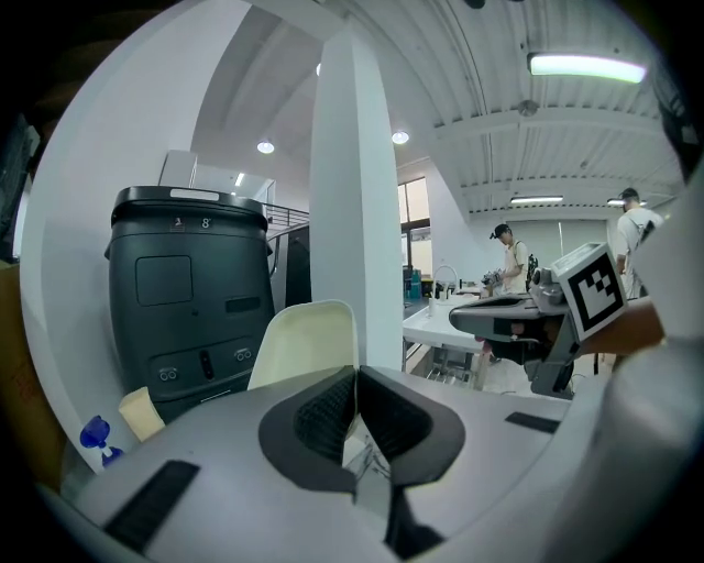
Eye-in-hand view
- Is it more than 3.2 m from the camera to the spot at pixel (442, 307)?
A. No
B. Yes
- A
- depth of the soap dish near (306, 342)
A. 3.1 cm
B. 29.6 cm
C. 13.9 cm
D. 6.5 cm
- C
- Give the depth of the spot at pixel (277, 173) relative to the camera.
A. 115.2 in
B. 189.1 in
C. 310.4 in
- B
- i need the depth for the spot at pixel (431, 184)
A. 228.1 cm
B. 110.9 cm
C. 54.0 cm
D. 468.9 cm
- D
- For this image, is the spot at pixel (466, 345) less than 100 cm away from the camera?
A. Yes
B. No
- A
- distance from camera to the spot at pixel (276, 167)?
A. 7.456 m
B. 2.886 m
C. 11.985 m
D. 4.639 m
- D
